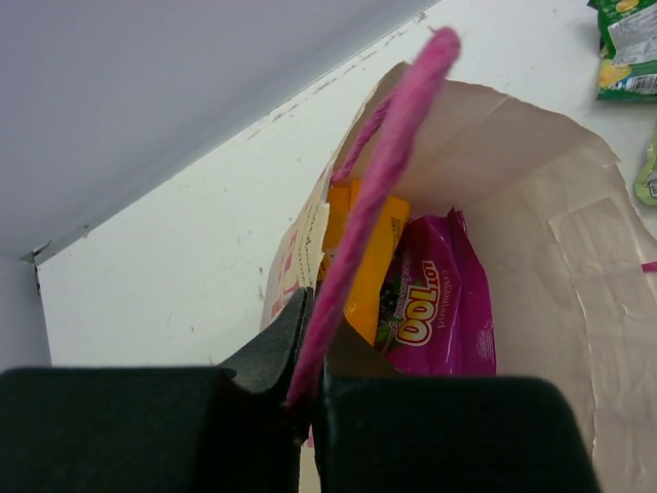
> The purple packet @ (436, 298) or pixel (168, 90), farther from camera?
pixel (168, 90)
